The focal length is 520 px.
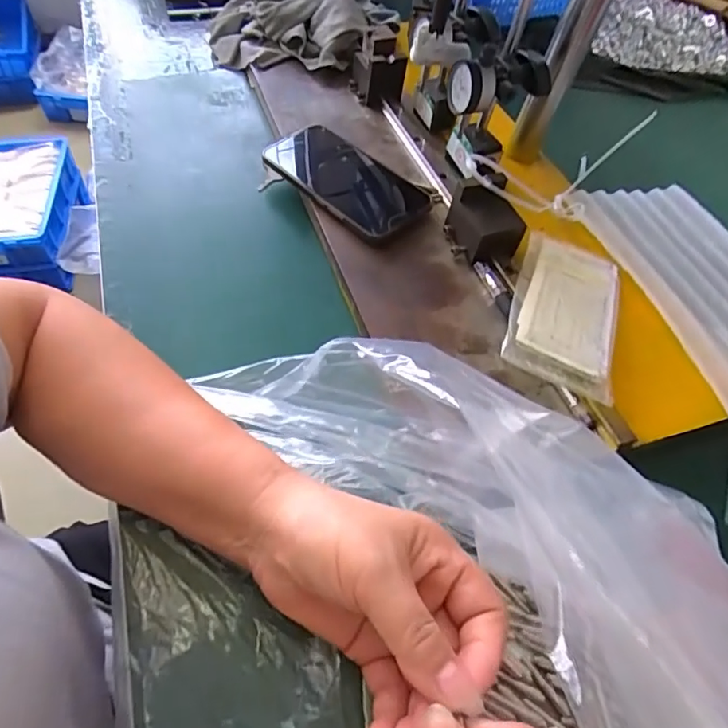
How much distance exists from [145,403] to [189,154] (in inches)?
13.41

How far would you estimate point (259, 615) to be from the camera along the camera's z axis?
0.968 ft

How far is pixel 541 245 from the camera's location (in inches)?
17.19

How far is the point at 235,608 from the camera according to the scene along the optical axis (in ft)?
0.961

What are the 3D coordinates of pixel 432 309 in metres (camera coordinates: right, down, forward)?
(0.051, -0.044, 0.404)

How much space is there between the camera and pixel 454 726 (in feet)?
0.707

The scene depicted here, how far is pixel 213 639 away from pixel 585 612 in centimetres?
20.1

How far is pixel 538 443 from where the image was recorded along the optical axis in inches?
12.17

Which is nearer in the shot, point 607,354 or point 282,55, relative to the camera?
point 607,354

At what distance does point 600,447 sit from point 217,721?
9.39 inches

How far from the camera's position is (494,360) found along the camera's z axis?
380 millimetres

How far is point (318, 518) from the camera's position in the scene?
0.827 ft

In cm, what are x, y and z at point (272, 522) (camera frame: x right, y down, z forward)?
(-4.6, 7.6, 25.7)

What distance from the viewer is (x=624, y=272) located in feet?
1.426

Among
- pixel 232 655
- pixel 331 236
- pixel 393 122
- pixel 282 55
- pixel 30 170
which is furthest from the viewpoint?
pixel 30 170

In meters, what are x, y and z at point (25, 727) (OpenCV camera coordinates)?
(-0.132, 0.140, 0.204)

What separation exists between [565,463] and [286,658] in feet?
0.600

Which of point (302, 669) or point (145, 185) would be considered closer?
point (302, 669)

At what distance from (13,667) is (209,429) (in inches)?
4.96

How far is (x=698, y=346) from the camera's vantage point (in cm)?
40.5

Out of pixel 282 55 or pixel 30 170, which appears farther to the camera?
pixel 30 170

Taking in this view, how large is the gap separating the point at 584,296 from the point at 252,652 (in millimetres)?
330

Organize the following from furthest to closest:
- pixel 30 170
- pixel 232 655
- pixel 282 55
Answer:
pixel 30 170
pixel 282 55
pixel 232 655
